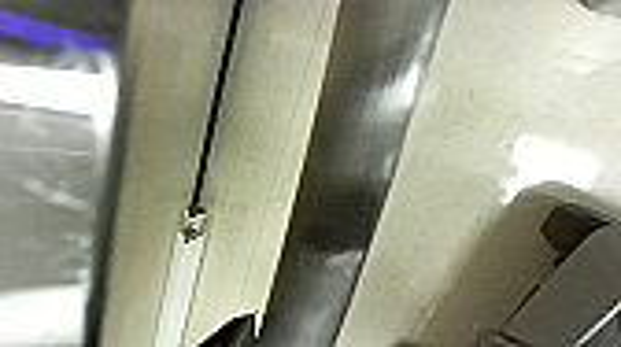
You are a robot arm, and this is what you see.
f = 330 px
Where in the image can you see the small metal fitting?

<194, 223>

Where in the image can you see a broad dark glossy bar?

<356, 175>

